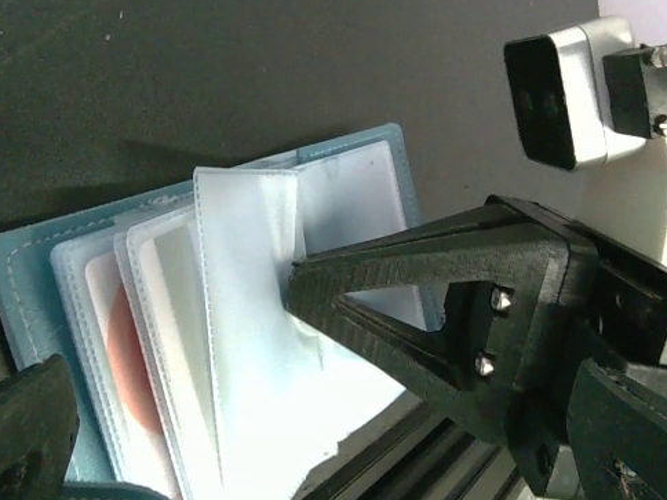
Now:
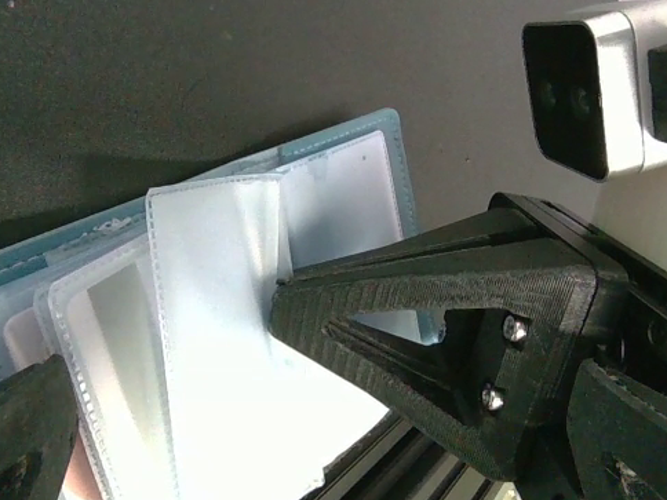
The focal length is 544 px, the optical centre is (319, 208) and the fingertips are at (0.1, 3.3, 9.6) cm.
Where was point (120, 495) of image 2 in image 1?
[179, 432]
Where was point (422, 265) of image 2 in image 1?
[418, 246]
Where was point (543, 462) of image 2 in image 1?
[530, 420]
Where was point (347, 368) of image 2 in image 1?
[355, 340]
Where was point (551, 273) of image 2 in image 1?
[529, 247]
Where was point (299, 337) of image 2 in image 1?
[312, 312]
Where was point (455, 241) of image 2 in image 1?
[448, 229]
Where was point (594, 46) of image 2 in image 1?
[557, 54]
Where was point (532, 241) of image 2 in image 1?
[515, 226]
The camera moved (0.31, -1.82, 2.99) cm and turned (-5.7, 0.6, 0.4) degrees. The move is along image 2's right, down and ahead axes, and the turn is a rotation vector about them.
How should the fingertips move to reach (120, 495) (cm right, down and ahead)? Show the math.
Match in image 1: (179, 432)
Lens distortion: small
With the camera's turn undone = (179, 432) rotated by (5.7, -0.6, -0.4) degrees = (179, 372)
Parallax in y = 372 - 495 = -123 px
Pixels from centre = 372 - 208 = 164 px
Depth = (focal length * move down - pixels from centre * move ahead) / parallax = (544 * (-1.82) - 164 * 2.99) / (-123) = (-990.08 - 490.36) / (-123) = -1480.44 / (-123) = 12.0 cm
Right of the camera = (x - centre x) * depth / focal length = (120 - 319) * 12.0 / 544 = -4.4 cm
Down from the camera = (y - centre y) * depth / focal length = (495 - 208) * 12.0 / 544 = 6.3 cm
Offset = (right, down, depth) - fingertips = (-4.4, 6.3, 12.0) - (0.1, 3.3, 9.6) = (-4.5, 3.0, 2.4) cm
Between the fingers? no
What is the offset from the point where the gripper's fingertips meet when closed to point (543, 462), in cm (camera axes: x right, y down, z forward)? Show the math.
Match in image 1: (530, 420)
Lens distortion: small
With the camera's turn undone = (530, 420) rotated by (5.7, -0.6, -0.4) degrees = (518, 358)
Parallax in y = 358 - 462 = -104 px
Pixels from centre = 358 - 208 = 150 px
Depth = (focal length * move down - pixels from centre * move ahead) / parallax = (544 * (-1.82) - 150 * 2.99) / (-104) = (-990.08 - 448.5) / (-104) = -1438.58 / (-104) = 13.8 cm
Right of the camera = (x - centre x) * depth / focal length = (543 - 319) * 13.8 / 544 = 5.7 cm
Down from the camera = (y - centre y) * depth / focal length = (462 - 208) * 13.8 / 544 = 6.4 cm
Offset = (right, down, depth) - fingertips = (5.7, 6.4, 13.8) - (0.1, 3.3, 9.6) = (5.6, 3.1, 4.2) cm
Between the fingers? no
